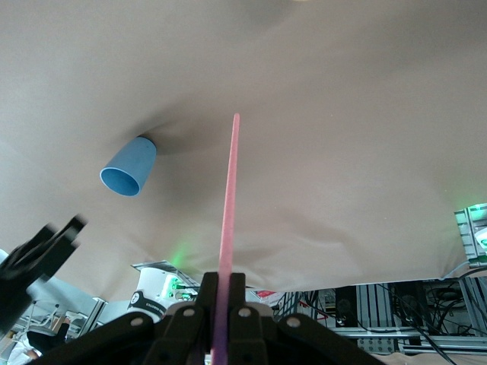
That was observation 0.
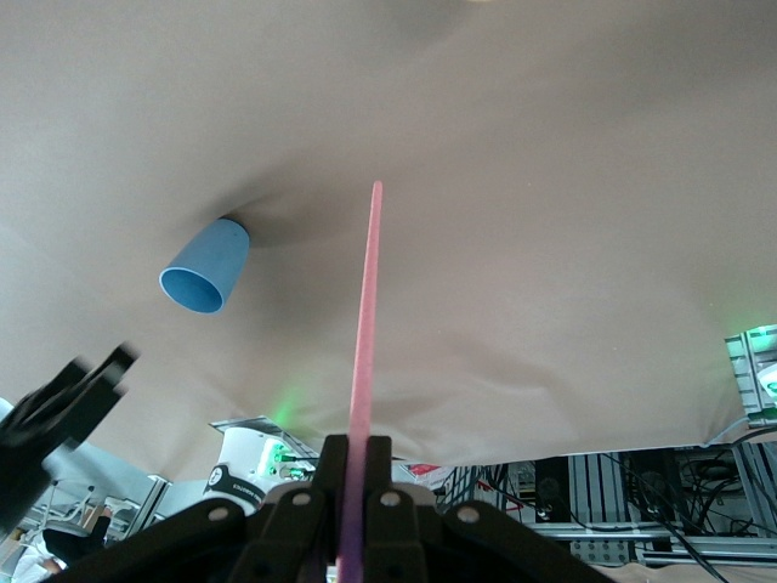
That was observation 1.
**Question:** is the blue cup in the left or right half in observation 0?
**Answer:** left

